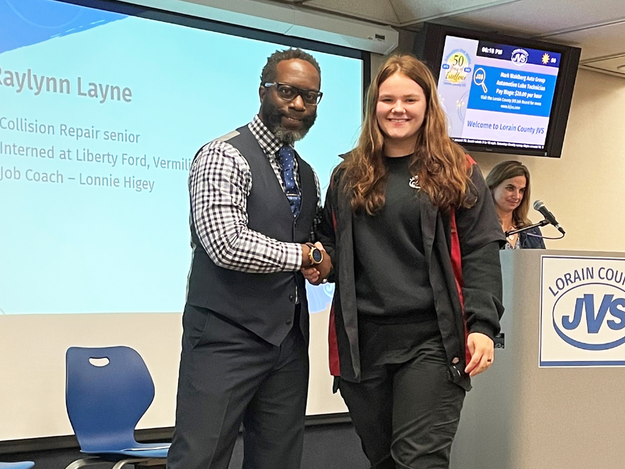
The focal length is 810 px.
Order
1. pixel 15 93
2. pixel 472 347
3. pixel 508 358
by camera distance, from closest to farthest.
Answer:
pixel 472 347 → pixel 508 358 → pixel 15 93

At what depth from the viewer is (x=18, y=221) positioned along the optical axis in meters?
3.98

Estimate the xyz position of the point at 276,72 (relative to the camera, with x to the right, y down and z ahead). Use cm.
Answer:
(-11, -47, 238)

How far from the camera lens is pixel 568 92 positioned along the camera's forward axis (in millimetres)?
5812

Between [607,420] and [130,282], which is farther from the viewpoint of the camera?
[130,282]

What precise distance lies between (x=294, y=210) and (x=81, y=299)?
213 cm

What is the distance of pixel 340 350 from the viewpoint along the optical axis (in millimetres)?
2387

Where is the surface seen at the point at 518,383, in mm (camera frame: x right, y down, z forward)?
(714, 516, 2818)

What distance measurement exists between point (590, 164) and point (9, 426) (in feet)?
15.8

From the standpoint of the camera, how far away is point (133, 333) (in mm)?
4352

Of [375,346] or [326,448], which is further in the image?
[326,448]

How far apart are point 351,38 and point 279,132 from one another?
2.87m

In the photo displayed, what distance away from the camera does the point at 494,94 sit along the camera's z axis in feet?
18.1

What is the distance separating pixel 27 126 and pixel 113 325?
1.11 m

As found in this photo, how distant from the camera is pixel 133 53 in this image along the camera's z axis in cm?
438

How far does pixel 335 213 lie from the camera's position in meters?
2.44

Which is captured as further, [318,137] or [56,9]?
[318,137]

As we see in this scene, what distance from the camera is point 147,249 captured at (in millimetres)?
4387

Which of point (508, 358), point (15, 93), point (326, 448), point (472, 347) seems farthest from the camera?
point (326, 448)

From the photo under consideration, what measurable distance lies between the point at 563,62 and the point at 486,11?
94 cm

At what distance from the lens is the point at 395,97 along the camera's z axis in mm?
2330

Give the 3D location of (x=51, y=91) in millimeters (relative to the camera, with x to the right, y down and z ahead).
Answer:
(-1319, -725, 4099)

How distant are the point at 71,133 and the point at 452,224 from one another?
2.50 metres
